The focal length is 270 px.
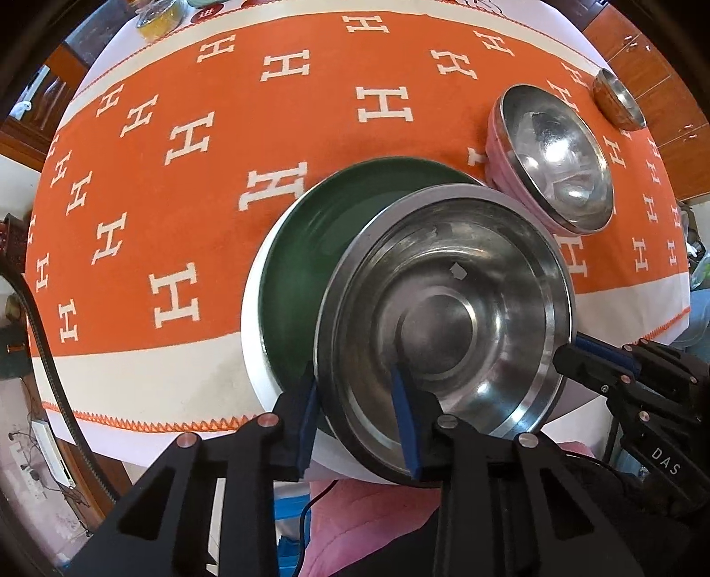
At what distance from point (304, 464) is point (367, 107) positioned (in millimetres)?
243

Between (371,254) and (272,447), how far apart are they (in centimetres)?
8.1

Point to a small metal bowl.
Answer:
(617, 100)

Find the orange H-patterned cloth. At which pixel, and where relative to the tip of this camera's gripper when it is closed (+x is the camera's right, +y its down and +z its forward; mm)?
[221, 177], offset (-103, -132, 50)

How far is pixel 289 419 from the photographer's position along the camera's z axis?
84mm

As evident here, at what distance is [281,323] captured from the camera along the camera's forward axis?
138 mm

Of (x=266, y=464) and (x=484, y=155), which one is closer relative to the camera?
(x=266, y=464)

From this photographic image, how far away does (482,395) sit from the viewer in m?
0.157

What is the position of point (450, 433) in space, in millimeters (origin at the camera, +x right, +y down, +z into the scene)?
(30, 40, 73)

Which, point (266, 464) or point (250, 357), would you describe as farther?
point (250, 357)

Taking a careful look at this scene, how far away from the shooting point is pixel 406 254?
139 millimetres

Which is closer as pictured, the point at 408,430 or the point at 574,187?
the point at 408,430

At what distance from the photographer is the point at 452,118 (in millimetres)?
190

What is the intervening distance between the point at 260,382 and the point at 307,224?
0.335ft

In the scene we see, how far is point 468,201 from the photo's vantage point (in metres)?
0.113

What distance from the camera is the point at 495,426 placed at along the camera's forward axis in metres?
0.141

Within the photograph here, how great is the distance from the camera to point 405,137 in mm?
188

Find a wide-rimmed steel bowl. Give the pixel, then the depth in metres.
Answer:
(443, 320), 0.163 metres

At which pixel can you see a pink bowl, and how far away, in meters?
(501,155), 0.136 meters

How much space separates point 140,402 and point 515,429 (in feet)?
0.956

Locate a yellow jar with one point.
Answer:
(155,16)

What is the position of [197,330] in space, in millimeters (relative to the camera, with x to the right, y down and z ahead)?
(-115, 22, 179)
